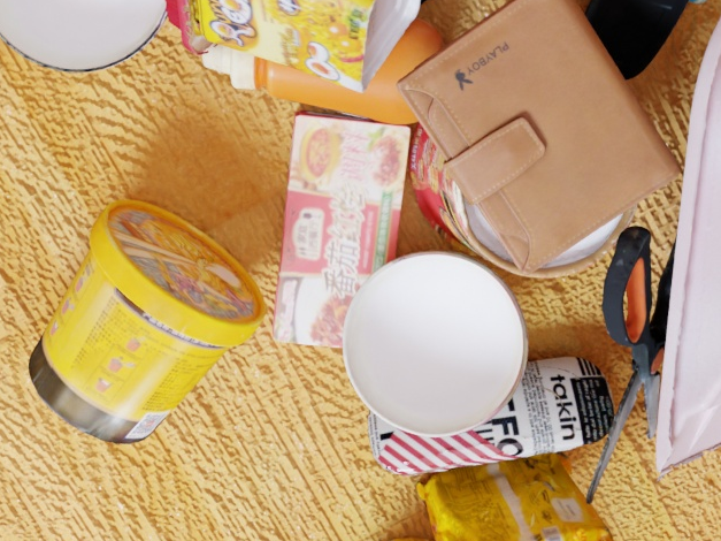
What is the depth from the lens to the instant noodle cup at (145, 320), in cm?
66.1
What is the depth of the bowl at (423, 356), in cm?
66.7
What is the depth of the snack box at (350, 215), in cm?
69.4
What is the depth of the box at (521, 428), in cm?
71.8
